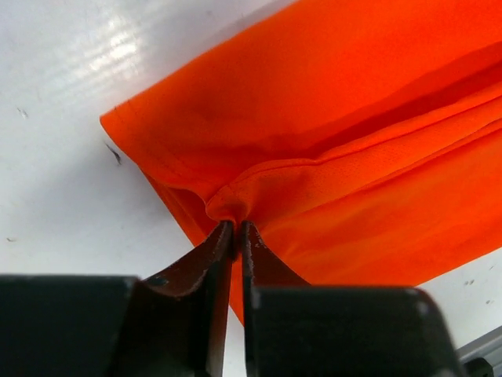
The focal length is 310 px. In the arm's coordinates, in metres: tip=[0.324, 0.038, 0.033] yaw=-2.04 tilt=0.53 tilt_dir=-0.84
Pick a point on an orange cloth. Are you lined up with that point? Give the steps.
Orange cloth: pixel (340, 126)
Going straight down, the gripper lands at: (235, 219)
Gap right in the image ~ 0.061 m
Gap up in the image ~ 0.042 m
Image right, in the arm's axes = (cos(yaw), sin(yaw)) = (cos(-2.04), sin(-2.04)) = (-0.452, -0.892)
Image up, in the arm's axes = (-sin(yaw), cos(yaw)) = (0.892, -0.452)
Move = gap right * image right + gap up * image up = 0.061 * (-0.452, -0.892) + 0.042 * (0.892, -0.452) = (0.010, -0.073) m
Target = tip + move = (0.324, 0.038) + (0.010, -0.073) = (0.334, -0.035) m
Distance to move = sqrt(0.010**2 + (-0.073)**2) = 0.074 m
Lined up (within 0.02 m)? 0.074 >= 0.02, so no
